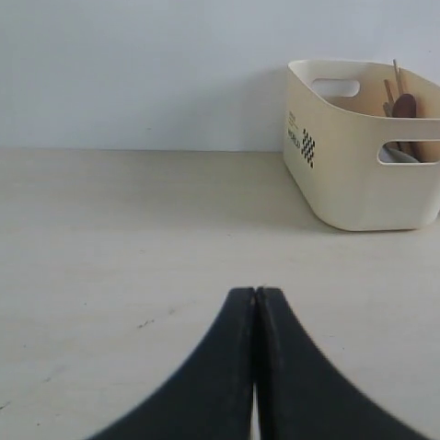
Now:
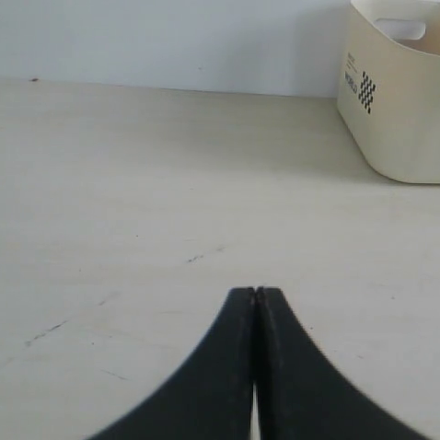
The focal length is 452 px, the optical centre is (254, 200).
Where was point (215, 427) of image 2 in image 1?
on the gripper
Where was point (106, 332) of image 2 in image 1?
[52, 411]
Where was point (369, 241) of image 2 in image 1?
[319, 292]
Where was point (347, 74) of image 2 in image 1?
[290, 130]
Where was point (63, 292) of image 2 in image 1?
[6, 371]
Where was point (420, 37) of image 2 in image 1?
[354, 94]
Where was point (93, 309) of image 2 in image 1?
[38, 387]
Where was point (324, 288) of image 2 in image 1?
hidden
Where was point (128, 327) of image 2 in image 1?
[75, 403]
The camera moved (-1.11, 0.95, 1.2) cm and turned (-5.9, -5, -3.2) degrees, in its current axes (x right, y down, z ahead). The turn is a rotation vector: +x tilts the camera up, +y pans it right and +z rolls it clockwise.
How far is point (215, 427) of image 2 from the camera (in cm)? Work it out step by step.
In image 1: it moves with the camera, so can't triangulate
Depth ≈ 6.0 cm
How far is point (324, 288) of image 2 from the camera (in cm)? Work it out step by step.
In image 1: hidden, so can't triangulate
Depth ≈ 36.2 cm
